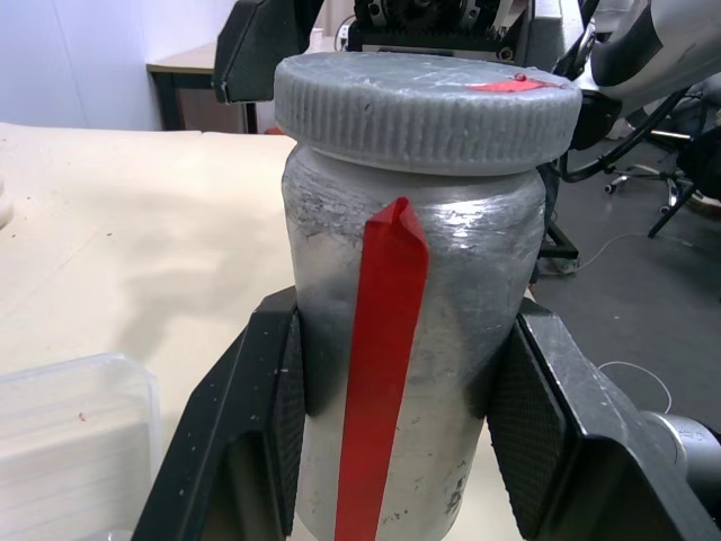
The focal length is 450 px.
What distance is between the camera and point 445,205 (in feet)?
0.20

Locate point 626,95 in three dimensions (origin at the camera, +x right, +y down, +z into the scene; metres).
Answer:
(0.185, -0.123, 0.303)

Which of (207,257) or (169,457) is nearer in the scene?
(169,457)

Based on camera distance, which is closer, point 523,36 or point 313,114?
point 313,114

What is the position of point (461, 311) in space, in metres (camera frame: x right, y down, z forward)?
(0.015, 0.006, 0.067)

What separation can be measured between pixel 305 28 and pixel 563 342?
119mm

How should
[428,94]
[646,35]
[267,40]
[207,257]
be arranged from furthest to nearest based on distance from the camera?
1. [207,257]
2. [646,35]
3. [267,40]
4. [428,94]

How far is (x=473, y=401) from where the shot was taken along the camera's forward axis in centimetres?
8.0

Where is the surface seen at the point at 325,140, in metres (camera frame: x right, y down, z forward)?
(-0.005, -0.019, 0.062)

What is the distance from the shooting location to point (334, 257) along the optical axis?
0.222ft

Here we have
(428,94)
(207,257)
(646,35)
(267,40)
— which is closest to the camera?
(428,94)

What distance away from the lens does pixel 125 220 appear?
44.1 centimetres

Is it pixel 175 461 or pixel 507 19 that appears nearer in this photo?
pixel 175 461

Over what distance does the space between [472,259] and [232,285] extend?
0.32 meters

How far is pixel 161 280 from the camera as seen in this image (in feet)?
1.18

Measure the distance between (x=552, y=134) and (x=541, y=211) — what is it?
0.041ft

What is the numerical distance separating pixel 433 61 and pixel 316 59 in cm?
2.2

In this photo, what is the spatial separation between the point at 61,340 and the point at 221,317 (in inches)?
4.14

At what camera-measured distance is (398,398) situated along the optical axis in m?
0.07

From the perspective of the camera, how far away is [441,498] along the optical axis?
0.299 ft

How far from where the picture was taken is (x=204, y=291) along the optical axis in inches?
13.69

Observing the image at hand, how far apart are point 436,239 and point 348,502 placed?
0.184 feet

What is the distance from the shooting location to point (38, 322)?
0.31 m
